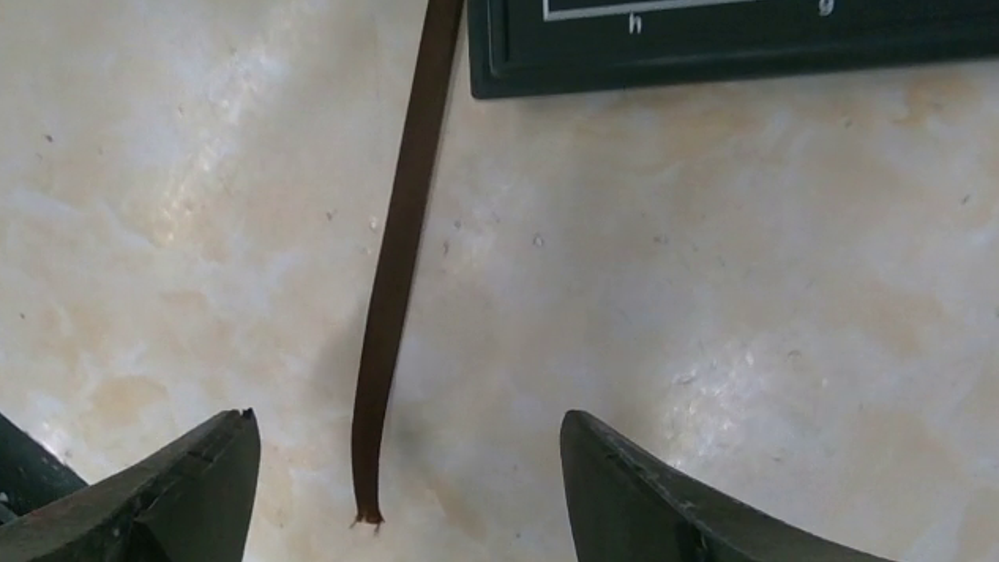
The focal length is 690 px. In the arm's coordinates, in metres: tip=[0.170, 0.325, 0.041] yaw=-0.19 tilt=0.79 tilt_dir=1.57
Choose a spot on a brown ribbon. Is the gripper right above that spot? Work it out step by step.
Brown ribbon: at (385, 316)
Spot straight below the gripper: (426, 398)
Offset right in the picture ≈ -0.011 m
Offset up in the picture ≈ 0.021 m
Picture right, in the arm's axes = (cos(yaw), sin(yaw)) = (cos(-0.19), sin(-0.19)) = (0.982, -0.189)
Picture up, in the arm's axes = (-sin(yaw), cos(yaw)) = (0.189, 0.982)
Move = offset right * picture right + offset up * picture up = -0.011 * (0.982, -0.189) + 0.021 * (0.189, 0.982) = (-0.007, 0.023) m
New position = tip + move = (0.170, 0.325) + (-0.007, 0.023) = (0.163, 0.348) m
Distance to move = sqrt((-0.007)^2 + 0.023^2) = 0.024 m
Lined up (within 0.02 m)? 0.024 >= 0.02, so no
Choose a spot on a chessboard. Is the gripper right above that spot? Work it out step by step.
Chessboard: at (591, 16)
Spot straight below the gripper: (426, 398)
Offset right in the picture ≈ 0.038 m
Offset up in the picture ≈ 0.085 m
Picture right, in the arm's axes = (cos(yaw), sin(yaw)) = (cos(-0.19), sin(-0.19)) = (0.982, -0.189)
Picture up, in the arm's axes = (-sin(yaw), cos(yaw)) = (0.189, 0.982)
Move = offset right * picture right + offset up * picture up = 0.038 * (0.982, -0.189) + 0.085 * (0.189, 0.982) = (0.053, 0.076) m
New position = tip + move = (0.170, 0.325) + (0.053, 0.076) = (0.223, 0.401) m
Distance to move = sqrt(0.053^2 + 0.076^2) = 0.093 m
Lined up (within 0.02 m)? 0.093 >= 0.02, so no
